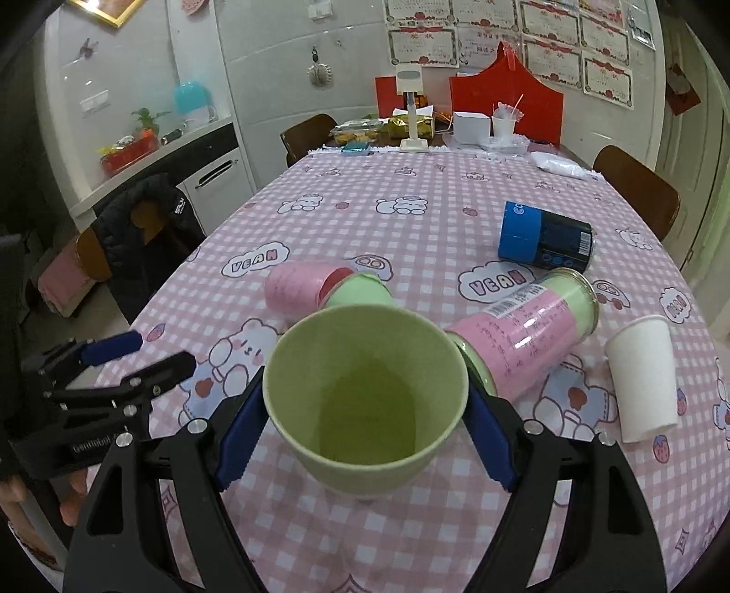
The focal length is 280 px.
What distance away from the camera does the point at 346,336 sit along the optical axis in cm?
13.4

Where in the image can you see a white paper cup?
(643, 378)

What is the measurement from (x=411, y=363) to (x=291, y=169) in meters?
0.633

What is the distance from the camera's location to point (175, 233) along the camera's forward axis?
0.862 m

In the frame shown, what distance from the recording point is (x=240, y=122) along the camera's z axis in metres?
1.192

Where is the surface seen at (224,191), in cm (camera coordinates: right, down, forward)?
(-71.9, -54.3, 124.9)

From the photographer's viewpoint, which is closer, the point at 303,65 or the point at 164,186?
the point at 164,186

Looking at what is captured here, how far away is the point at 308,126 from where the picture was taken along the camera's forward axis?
32.32 inches

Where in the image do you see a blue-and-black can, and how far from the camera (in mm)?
[543, 239], 251 mm

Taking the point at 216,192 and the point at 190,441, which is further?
the point at 216,192

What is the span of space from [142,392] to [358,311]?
0.121m

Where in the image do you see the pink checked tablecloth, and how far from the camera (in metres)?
(410, 220), 0.391 metres

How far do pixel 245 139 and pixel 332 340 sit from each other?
1.569 m

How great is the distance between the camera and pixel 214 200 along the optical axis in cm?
120.0

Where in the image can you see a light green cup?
(365, 402)

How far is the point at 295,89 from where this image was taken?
1025mm

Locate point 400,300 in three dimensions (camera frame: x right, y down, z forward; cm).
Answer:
(3.6, 0.3, 28.0)

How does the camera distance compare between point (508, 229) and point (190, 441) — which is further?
point (508, 229)

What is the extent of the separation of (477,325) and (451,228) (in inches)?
9.28

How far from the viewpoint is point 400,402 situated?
0.143 m

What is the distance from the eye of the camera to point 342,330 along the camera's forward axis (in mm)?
132
